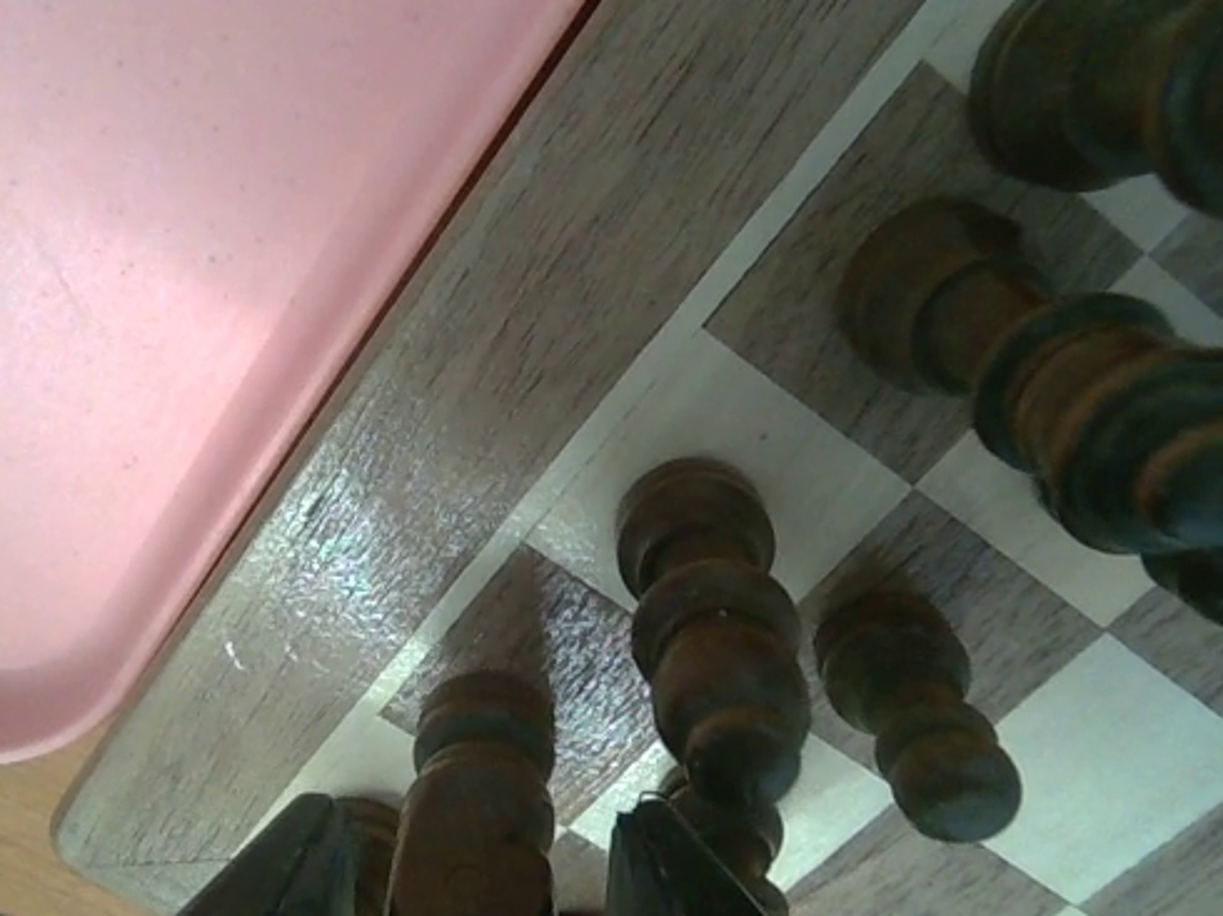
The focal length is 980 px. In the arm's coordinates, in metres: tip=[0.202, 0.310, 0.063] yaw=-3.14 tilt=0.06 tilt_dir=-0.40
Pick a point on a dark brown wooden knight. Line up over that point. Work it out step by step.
Dark brown wooden knight: pixel (1124, 71)
Going straight down, the gripper lands at: (491, 854)
Error right in the image ≈ 0.046 m
Error up in the image ≈ 0.071 m
Image right, in the arm's axes = (cos(yaw), sin(yaw)) = (cos(-3.14), sin(-3.14)) = (-1.000, -0.002)
Image up, in the arm's axes = (-sin(yaw), cos(yaw)) = (0.002, -1.000)
Move = error right * image right + error up * image up = 0.046 * (-1.000, -0.002) + 0.071 * (0.002, -1.000) = (-0.046, -0.071) m
New position = tip + move = (0.202, 0.310) + (-0.046, -0.071) = (0.156, 0.239) m
Length of the move = sqrt((-0.046)^2 + (-0.071)^2) = 0.085 m
Lined up before the move (within 0.02 m)? 0.085 >= 0.02, so no
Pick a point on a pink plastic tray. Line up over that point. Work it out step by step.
Pink plastic tray: pixel (61, 195)
Going straight down, the gripper lands at: (491, 854)
Error right in the image ≈ -0.056 m
Error up in the image ≈ 0.056 m
Image right, in the arm's axes = (cos(yaw), sin(yaw)) = (cos(-3.14), sin(-3.14)) = (-1.000, -0.002)
Image up, in the arm's axes = (-sin(yaw), cos(yaw)) = (0.002, -1.000)
Move = error right * image right + error up * image up = -0.056 * (-1.000, -0.002) + 0.056 * (0.002, -1.000) = (0.056, -0.056) m
New position = tip + move = (0.202, 0.310) + (0.056, -0.056) = (0.258, 0.254) m
Length of the move = sqrt(0.056^2 + (-0.056)^2) = 0.079 m
Lined up before the move (within 0.02 m)? 0.079 >= 0.02, so no
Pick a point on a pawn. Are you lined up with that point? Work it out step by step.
Pawn: pixel (892, 660)
Going straight down, the gripper lands at: (491, 854)
Error right in the image ≈ 0.042 m
Error up in the image ≈ 0.013 m
Image right, in the arm's axes = (cos(yaw), sin(yaw)) = (cos(-3.14), sin(-3.14)) = (-1.000, -0.002)
Image up, in the arm's axes = (-sin(yaw), cos(yaw)) = (0.002, -1.000)
Move = error right * image right + error up * image up = 0.042 * (-1.000, -0.002) + 0.013 * (0.002, -1.000) = (-0.042, -0.013) m
New position = tip + move = (0.202, 0.310) + (-0.042, -0.013) = (0.160, 0.297) m
Length of the move = sqrt((-0.042)^2 + (-0.013)^2) = 0.044 m
Lined up (within 0.02 m)? 0.044 >= 0.02, so no
